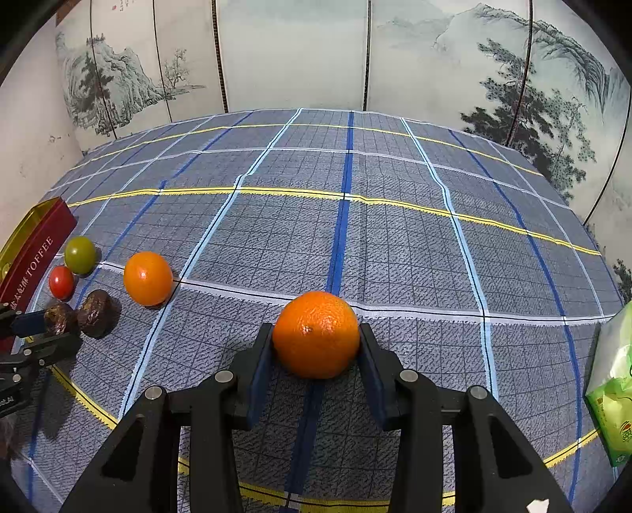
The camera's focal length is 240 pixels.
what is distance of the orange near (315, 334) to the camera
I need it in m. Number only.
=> 0.095
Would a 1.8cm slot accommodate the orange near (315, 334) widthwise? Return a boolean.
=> False
